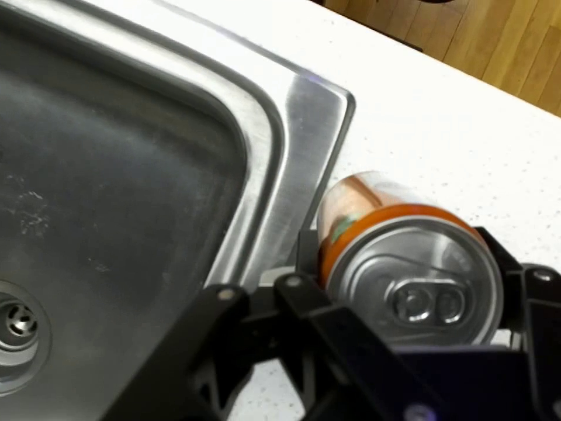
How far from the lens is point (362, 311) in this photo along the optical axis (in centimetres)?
13.7

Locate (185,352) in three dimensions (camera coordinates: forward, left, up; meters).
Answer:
(0.096, 0.021, -0.031)

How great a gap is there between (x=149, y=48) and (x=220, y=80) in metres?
0.048

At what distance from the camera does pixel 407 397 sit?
72 mm

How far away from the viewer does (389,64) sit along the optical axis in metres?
0.290

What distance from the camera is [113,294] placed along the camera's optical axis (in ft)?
1.022

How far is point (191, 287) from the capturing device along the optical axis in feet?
1.015

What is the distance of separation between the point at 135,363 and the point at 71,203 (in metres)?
0.122

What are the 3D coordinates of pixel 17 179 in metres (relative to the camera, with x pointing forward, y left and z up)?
(0.304, 0.176, 0.021)

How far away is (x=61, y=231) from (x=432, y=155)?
0.263 meters

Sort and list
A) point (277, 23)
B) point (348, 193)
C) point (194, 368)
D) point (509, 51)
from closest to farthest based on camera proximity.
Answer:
point (194, 368) < point (348, 193) < point (277, 23) < point (509, 51)

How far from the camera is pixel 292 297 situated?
11.6 centimetres

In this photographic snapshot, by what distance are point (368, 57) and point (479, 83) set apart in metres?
0.082

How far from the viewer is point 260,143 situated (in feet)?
0.944

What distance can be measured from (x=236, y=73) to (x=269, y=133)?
4.3 centimetres

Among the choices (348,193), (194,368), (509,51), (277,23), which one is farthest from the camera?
(509,51)

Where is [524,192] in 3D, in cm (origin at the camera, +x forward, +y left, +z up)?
(30.3, -17.9, 1.3)

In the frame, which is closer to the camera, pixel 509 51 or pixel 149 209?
pixel 149 209

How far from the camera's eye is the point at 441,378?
87 millimetres

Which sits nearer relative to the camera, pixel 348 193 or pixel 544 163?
pixel 348 193

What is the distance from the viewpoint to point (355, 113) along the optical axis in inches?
11.52

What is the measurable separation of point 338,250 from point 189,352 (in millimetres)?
60
